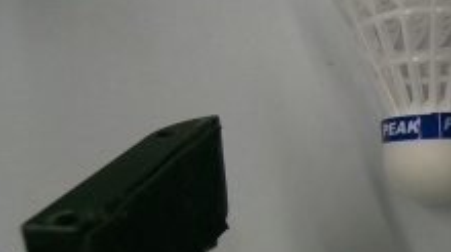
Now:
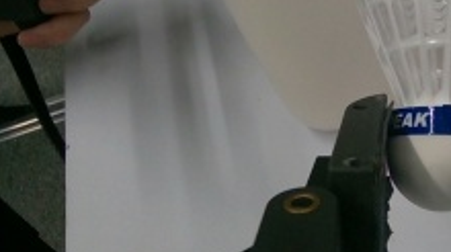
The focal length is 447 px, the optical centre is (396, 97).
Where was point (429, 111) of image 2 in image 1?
moved
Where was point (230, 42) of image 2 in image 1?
out of view
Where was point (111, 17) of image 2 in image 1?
out of view
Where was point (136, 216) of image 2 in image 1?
out of view
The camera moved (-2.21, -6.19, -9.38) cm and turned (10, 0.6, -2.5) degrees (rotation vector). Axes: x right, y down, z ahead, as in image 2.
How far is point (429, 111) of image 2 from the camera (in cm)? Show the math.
Match in image 1: it moved, so can't triangulate
Estimated depth ~ 8.1 cm
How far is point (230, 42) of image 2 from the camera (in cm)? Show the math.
Match in image 1: out of view, so can't triangulate
Estimated depth ~ 33.6 cm
